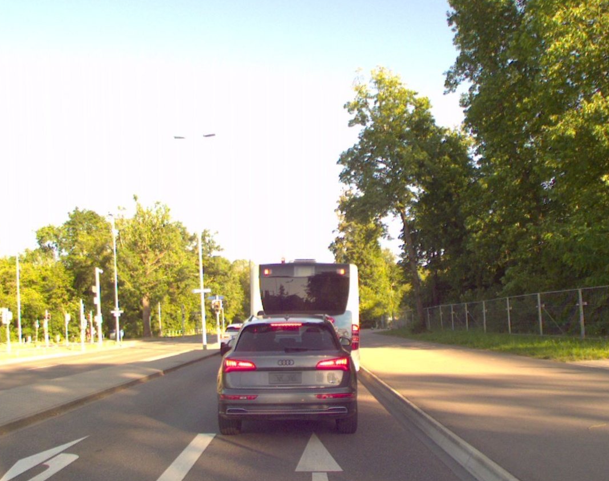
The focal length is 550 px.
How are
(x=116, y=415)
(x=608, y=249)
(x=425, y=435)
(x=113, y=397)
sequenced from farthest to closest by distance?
(x=608, y=249)
(x=113, y=397)
(x=116, y=415)
(x=425, y=435)

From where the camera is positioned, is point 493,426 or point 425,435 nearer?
point 493,426

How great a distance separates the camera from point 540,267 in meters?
27.4

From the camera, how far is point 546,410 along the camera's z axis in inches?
292

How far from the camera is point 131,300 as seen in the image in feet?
253

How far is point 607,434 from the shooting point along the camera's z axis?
5820 millimetres

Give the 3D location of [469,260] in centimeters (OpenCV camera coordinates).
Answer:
(1068, 144, 3611)

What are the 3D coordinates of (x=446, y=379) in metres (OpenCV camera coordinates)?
(3.04, 2.96, 11.57)

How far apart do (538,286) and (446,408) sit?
19325 millimetres

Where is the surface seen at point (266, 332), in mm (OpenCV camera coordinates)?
(-492, 1199, 7035)

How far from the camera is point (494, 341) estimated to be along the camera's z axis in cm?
2132

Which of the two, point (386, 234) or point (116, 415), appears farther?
point (386, 234)

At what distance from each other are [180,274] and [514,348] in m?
56.0

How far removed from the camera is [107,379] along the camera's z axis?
1392 centimetres

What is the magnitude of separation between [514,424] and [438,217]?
116 ft

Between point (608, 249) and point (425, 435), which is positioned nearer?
point (425, 435)

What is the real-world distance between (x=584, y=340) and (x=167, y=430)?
1597cm

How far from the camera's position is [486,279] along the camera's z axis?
1349 inches

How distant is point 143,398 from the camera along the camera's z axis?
10952 millimetres

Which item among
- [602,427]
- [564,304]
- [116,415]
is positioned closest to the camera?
[602,427]

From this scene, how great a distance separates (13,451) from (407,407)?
5.71 m

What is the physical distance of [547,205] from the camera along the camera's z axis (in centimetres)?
2929

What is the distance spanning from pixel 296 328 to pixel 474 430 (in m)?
2.48
